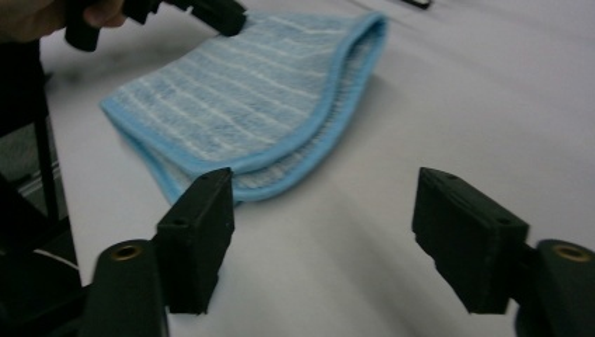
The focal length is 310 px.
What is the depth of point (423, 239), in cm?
9.3
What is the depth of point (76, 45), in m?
0.258
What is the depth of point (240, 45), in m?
0.229
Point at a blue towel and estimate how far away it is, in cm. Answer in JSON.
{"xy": [244, 108], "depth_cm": 18.9}
